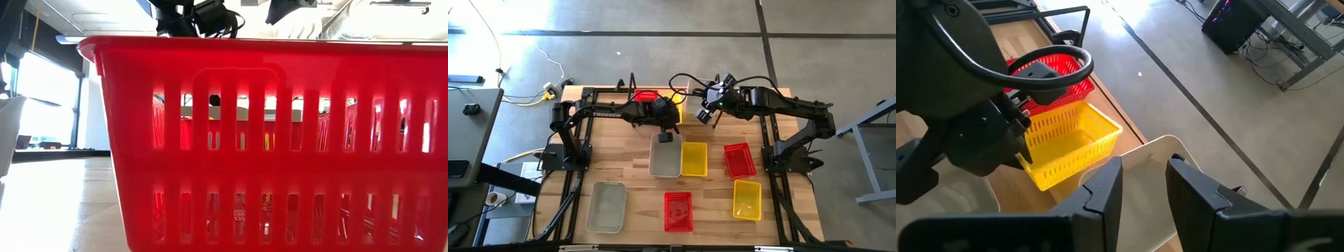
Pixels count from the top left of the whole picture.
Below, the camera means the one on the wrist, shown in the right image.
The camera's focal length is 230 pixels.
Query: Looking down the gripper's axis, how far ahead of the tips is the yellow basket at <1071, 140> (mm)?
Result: 315mm
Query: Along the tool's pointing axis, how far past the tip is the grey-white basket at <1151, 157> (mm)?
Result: 307mm
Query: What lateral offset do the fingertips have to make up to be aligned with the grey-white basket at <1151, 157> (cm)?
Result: right 4.4cm
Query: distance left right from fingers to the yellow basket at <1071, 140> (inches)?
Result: left 4.5in
